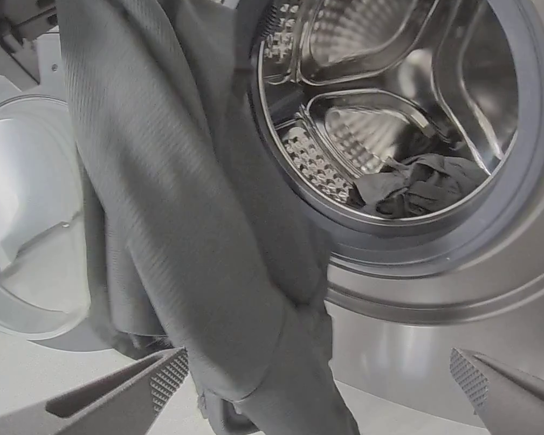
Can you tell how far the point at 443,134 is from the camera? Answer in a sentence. Looking through the camera, the point at 443,134 is about 0.415 m away.
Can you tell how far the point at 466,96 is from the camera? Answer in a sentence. Looking through the camera, the point at 466,96 is about 0.357 m away.
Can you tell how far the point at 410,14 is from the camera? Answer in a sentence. Looking through the camera, the point at 410,14 is about 0.352 m away.
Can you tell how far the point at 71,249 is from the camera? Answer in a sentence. Looking through the camera, the point at 71,249 is about 0.349 m away.
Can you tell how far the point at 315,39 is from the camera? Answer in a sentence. Looking through the camera, the point at 315,39 is about 0.500 m away.
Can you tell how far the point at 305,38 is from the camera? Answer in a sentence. Looking through the camera, the point at 305,38 is about 0.504 m away.
